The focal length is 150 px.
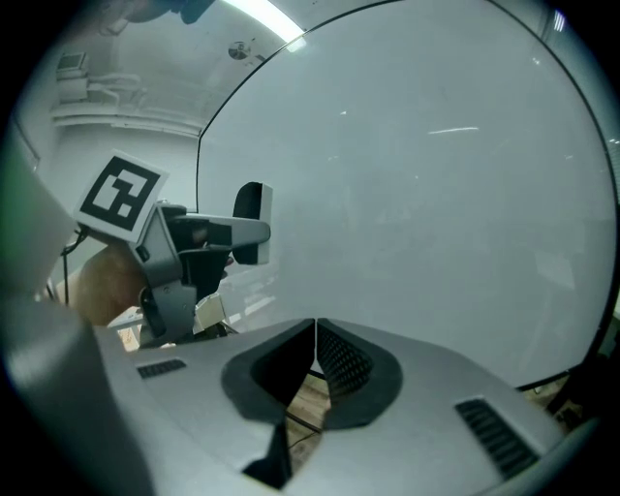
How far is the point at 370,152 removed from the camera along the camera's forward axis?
0.546 ft

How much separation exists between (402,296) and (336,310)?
103 mm

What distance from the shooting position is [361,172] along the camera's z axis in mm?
177

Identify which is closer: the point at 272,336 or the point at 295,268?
the point at 272,336

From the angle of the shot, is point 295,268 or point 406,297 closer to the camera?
point 406,297

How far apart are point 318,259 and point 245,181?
0.252m

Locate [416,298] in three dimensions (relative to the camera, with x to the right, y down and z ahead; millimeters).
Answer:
(133, 67, 159)

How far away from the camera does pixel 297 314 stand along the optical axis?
271 millimetres

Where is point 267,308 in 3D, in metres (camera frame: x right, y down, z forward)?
(-0.104, 0.145, 0.322)

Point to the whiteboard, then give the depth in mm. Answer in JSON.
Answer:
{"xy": [437, 194], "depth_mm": 133}

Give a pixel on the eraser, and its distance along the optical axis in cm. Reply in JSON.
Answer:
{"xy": [250, 200], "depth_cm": 18.1}

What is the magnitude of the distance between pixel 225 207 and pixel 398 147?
0.422m

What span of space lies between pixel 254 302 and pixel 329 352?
321mm

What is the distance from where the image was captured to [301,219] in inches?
9.36

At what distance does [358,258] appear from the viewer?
0.641 feet

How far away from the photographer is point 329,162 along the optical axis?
19.8 centimetres

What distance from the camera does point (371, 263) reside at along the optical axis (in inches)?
7.35

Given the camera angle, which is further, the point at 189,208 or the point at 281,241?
the point at 189,208

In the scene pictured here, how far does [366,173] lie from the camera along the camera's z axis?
0.174 metres
